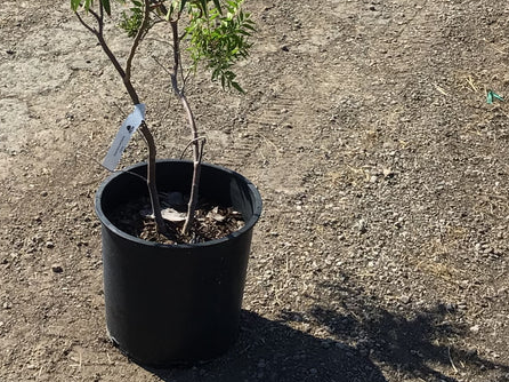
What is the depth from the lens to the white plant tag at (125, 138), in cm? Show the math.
Opposite edges: (142, 104), (106, 170)
Physical span across the line of sight ≈ 20.9 cm
Span in pixels = √((142 − 106)² + (170 − 104)²) = 75 px
Focal length ≈ 980 px
Distance from the camera = focal length × physical span / span in pixels = 980 × 20.9 / 75 = 273.1 cm
